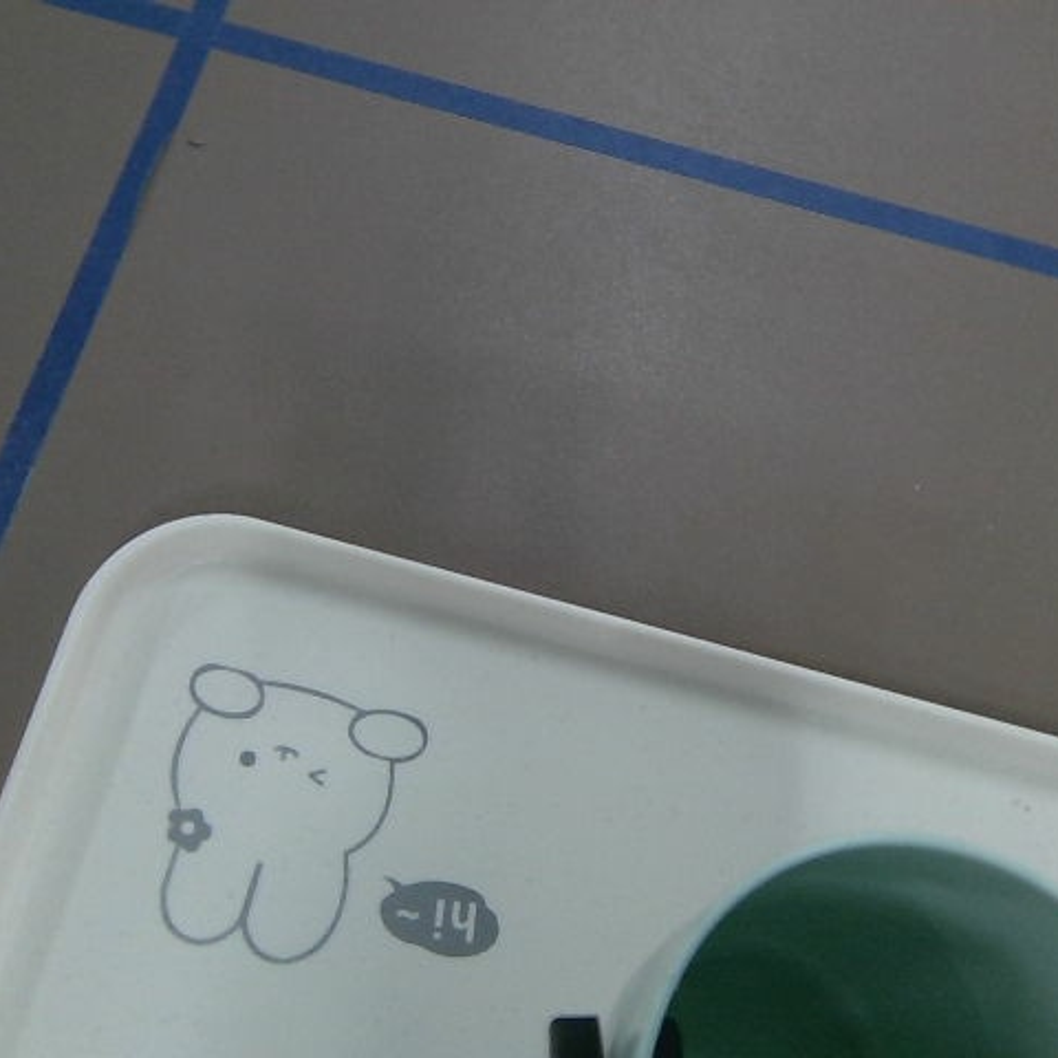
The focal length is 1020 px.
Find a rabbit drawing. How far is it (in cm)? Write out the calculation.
Pixel: (287, 807)
Edge pixels: (247, 942), (314, 688)
Size in the image = √((314 − 247)² + (942 − 688)²) = 263 px
Actual size ≈ 6.1 cm
Depth = focal length × actual size ÷ size in the image = 1020 × 6.1 ÷ 263 = 23.7 cm
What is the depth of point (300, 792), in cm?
25.0
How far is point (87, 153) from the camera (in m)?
0.29
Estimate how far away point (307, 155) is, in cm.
30.0
